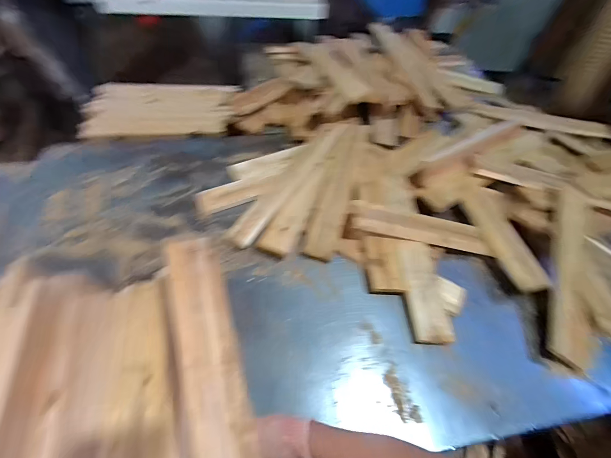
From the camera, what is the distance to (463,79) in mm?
1458

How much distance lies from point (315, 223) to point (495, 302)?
0.521m

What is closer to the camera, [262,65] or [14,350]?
[14,350]

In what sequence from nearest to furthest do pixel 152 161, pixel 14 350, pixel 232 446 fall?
pixel 232 446 → pixel 14 350 → pixel 152 161

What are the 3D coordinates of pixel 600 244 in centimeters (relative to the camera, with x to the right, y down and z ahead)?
(92.9, 5.0, 89.4)

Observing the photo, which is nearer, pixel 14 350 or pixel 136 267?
pixel 14 350

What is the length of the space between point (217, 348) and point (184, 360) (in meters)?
0.049

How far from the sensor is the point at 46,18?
133.4 cm

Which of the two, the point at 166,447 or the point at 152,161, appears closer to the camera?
the point at 166,447

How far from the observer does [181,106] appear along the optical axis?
1.268 meters

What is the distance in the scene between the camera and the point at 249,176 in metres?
0.875

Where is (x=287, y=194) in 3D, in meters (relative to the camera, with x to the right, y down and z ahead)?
(-0.053, -0.101, 0.832)

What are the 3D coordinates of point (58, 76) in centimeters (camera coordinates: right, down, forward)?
(-130.0, -80.0, 148.9)

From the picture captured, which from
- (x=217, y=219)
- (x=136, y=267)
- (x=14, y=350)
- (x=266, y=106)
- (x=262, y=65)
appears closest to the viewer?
(x=14, y=350)

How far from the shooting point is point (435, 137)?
3.585 ft

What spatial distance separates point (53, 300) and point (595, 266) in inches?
51.55

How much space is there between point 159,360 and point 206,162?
0.651 meters

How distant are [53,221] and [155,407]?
66.6cm

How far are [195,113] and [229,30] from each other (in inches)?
43.27

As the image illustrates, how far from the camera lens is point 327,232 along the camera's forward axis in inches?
31.20

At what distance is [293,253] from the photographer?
748 mm

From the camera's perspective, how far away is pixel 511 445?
1.111 m

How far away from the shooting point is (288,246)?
0.753 m
